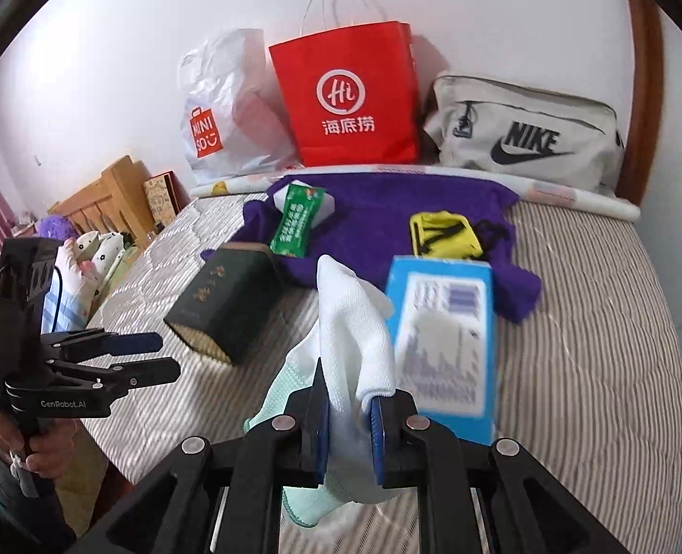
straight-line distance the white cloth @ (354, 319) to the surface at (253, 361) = 8.1 inches.
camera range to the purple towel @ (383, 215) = 15.9 inches.
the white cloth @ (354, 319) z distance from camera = 4.3 inches.
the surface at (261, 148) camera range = 20.3 inches.
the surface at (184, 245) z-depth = 18.8 inches.
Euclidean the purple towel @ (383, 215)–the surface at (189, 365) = 12.5 inches.
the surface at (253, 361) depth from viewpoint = 11.0 inches.
